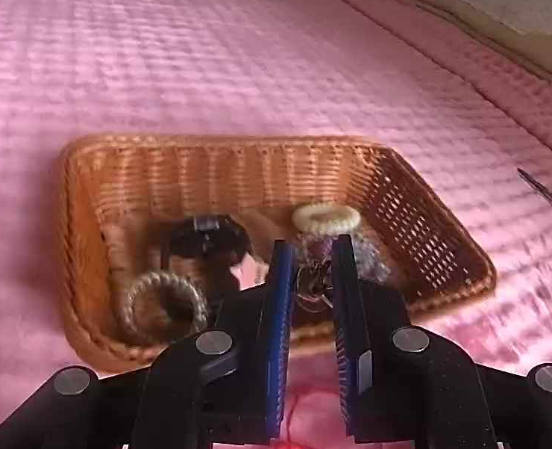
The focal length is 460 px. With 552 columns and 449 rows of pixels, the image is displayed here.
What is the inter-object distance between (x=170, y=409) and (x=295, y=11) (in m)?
1.01

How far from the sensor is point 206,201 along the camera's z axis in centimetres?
37.0

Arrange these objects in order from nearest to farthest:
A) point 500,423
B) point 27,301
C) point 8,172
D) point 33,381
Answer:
1. point 500,423
2. point 33,381
3. point 27,301
4. point 8,172

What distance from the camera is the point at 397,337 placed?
85 millimetres

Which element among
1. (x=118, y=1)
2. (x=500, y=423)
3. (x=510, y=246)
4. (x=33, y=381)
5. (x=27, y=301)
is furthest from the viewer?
(x=118, y=1)

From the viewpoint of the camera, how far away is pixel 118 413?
77 millimetres

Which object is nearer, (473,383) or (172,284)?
(473,383)

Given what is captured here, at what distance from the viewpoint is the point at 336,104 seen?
602mm

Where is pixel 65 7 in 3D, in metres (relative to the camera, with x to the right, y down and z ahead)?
(-0.359, -0.338, 0.642)

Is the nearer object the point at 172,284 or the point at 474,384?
the point at 474,384

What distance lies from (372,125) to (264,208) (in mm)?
262

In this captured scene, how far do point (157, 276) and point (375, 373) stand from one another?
7.96 inches

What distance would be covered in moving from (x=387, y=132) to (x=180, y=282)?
1.325 ft

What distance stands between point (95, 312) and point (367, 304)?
0.18 m

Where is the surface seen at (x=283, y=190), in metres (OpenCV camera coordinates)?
(0.006, -0.029, 0.395)

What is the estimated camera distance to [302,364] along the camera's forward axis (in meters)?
0.29

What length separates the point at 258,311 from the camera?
9.6 centimetres

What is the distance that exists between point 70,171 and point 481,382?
0.904 feet

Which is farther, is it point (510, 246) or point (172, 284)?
point (510, 246)

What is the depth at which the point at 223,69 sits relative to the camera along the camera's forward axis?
23.54 inches

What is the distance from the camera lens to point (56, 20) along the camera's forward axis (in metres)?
0.59

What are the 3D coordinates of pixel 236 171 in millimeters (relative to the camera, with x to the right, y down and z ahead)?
(-32, -43, 371)

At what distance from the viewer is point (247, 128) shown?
0.50 metres
